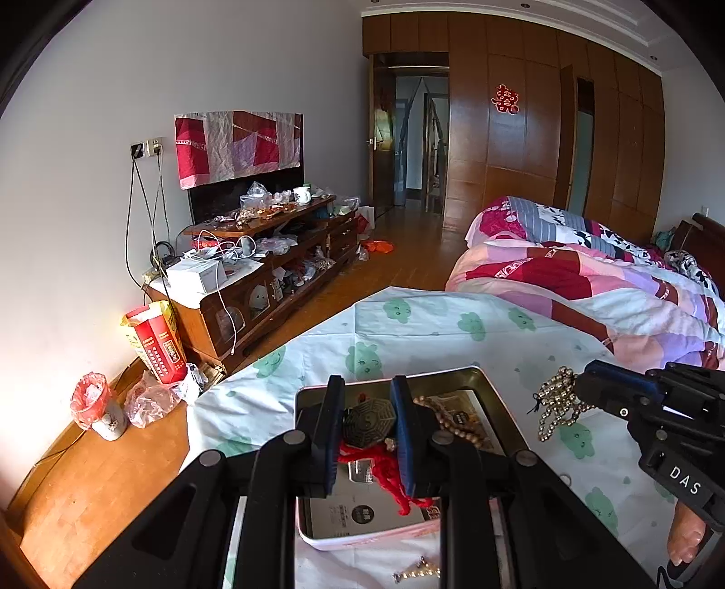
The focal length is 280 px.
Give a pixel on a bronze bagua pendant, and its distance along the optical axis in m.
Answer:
[365, 422], 0.105 m

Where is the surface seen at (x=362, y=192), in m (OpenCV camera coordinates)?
(-0.029, -1.305, 2.853)

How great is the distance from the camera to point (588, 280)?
612mm

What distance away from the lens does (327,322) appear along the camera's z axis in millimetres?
417

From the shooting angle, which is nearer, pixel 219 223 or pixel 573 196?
pixel 219 223

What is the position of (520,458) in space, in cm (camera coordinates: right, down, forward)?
(4.5, 4.3, 6.4)

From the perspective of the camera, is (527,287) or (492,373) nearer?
(492,373)

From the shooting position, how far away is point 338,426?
3.53 inches

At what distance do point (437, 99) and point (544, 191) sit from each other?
210.9 cm

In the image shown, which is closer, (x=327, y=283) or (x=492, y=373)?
(x=492, y=373)

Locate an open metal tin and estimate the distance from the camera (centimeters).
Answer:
[491,395], 26.2 centimeters

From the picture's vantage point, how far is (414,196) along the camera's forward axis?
14.752 ft

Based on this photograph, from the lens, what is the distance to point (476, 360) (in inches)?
14.06

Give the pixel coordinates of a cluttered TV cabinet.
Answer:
(262, 272)

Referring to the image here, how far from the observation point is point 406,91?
120.11 inches

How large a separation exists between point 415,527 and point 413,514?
1.96 inches

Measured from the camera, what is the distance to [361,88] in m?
2.245

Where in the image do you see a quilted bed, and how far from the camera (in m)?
[589, 290], 0.595 m

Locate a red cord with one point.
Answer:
(390, 476)

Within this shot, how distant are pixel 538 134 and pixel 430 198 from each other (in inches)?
90.34

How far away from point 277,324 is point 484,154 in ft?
8.408

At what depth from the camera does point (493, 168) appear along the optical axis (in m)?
2.389

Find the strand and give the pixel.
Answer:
[555, 403]
